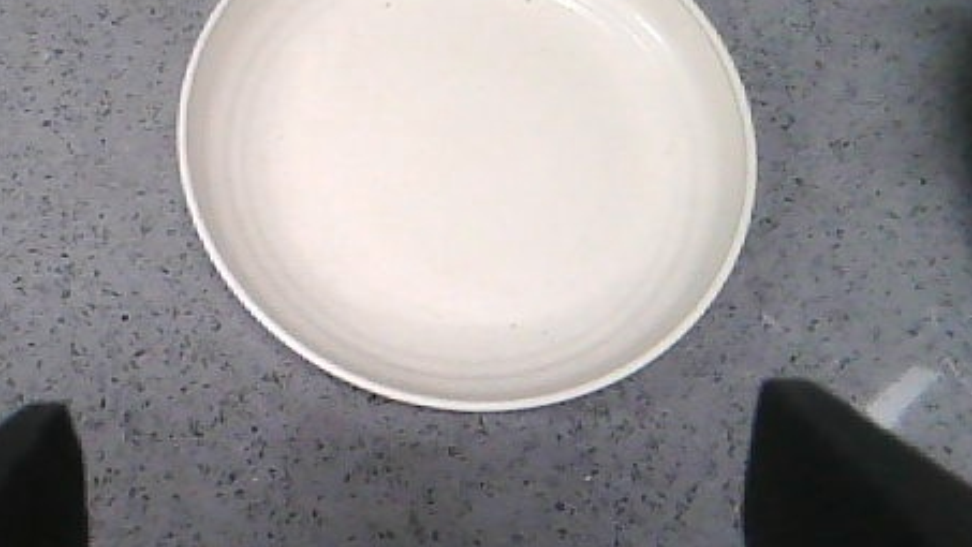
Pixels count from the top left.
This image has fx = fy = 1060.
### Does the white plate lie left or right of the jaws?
right

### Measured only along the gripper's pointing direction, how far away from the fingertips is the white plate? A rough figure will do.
approximately 10 inches

